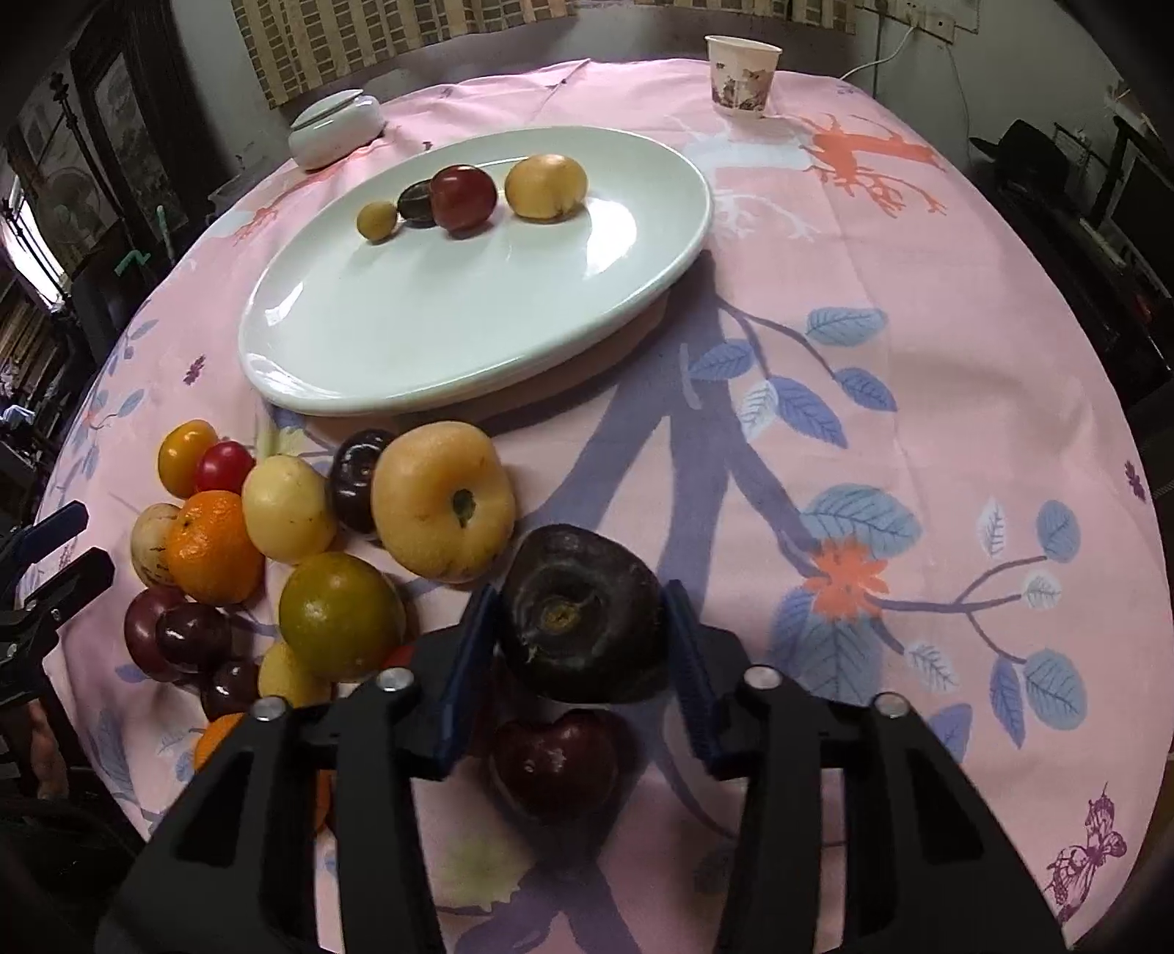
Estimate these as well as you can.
Suppose you list the objects from nearest to farthest relative to the camera. Is the red plum seen at (463, 197) listed earlier than the dark plum seen at (580, 624)?
(A) yes
(B) no

B

If this photo were converted to a disparity image with closer points shown lighter, which would be lighter, the red plum seen at (463, 197) or the dark plum seen at (580, 624)?
(A) the red plum
(B) the dark plum

B

